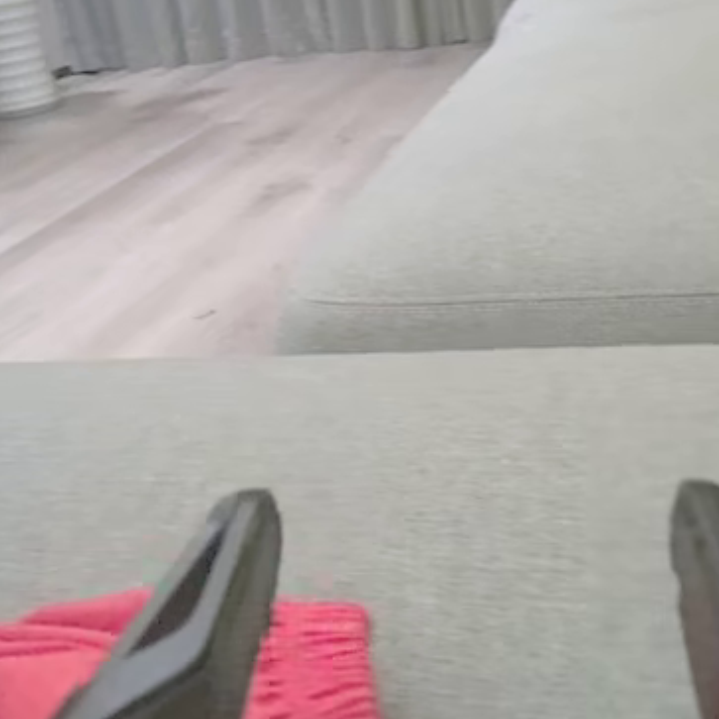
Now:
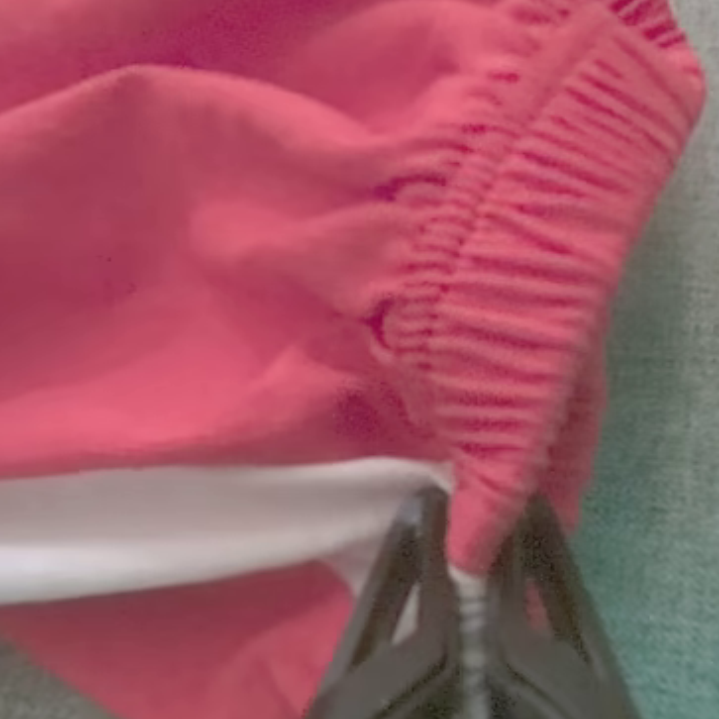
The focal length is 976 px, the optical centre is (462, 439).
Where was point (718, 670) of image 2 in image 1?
out of view
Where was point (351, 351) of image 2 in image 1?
out of view
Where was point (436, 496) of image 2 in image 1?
out of view
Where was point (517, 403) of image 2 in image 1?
out of view
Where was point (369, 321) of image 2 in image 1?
out of view
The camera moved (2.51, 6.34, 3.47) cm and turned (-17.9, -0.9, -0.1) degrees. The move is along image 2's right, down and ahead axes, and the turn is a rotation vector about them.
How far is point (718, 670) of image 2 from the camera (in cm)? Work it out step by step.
Same point in image 1: out of view, so can't triangulate
Depth by eye ≈ 11.0 cm
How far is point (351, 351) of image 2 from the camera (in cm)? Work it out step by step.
Same point in image 1: out of view, so can't triangulate
Depth by eye ≈ 10.6 cm
